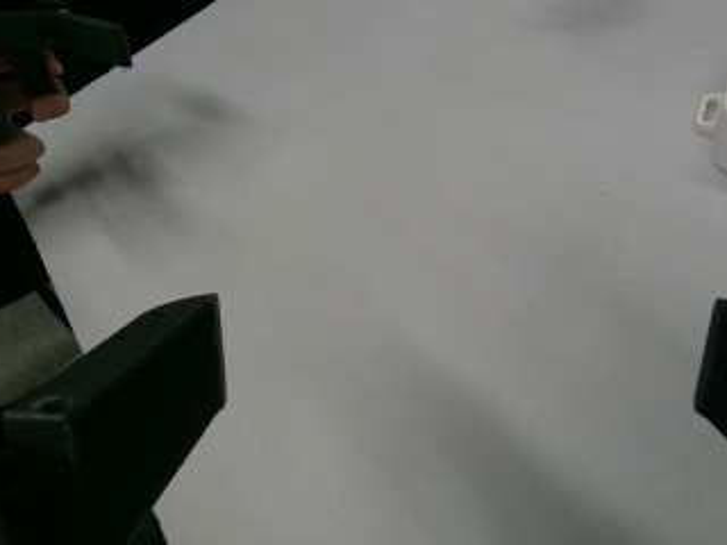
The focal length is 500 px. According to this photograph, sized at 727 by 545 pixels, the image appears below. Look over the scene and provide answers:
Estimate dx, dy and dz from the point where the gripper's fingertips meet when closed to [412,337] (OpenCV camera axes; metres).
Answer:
(0.001, 0.020, 0.087)

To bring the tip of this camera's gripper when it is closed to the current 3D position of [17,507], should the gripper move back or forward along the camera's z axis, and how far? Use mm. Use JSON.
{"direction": "back", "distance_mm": 53}

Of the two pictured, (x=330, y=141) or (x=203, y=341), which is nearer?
(x=203, y=341)

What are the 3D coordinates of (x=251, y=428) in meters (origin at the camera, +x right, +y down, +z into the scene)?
(-0.045, 0.063, 0.204)

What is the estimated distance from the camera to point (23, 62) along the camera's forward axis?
12.40 inches

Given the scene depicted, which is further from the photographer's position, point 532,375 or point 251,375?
point 251,375

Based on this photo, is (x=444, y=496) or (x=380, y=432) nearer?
(x=444, y=496)

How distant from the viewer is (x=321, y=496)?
175mm

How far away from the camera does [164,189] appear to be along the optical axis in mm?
343

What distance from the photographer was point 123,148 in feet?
1.317

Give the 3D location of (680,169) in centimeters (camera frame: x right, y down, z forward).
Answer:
(13.2, -4.3, 19.3)

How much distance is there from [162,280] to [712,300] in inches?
10.35

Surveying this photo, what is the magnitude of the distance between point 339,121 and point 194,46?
9.79 inches

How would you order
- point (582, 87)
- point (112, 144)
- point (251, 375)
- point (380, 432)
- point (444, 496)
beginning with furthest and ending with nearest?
point (112, 144) → point (582, 87) → point (251, 375) → point (380, 432) → point (444, 496)

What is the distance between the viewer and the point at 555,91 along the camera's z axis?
0.252 meters

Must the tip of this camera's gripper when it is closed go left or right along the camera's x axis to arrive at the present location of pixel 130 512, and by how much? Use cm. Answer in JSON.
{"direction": "left", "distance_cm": 5.0}

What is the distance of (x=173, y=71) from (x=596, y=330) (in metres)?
0.433

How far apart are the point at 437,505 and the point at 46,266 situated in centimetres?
30.2

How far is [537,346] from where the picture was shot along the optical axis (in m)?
0.175

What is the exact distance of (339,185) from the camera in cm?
27.5

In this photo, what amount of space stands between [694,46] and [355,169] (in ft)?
0.605

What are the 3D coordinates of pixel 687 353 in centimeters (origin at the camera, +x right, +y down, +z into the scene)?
(10.6, 2.6, 15.2)

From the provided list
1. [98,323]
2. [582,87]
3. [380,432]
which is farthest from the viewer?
[98,323]

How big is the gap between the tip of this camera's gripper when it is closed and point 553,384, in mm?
77

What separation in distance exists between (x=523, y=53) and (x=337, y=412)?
229 millimetres

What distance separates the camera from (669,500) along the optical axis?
0.431 ft

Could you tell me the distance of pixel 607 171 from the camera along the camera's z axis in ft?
0.682
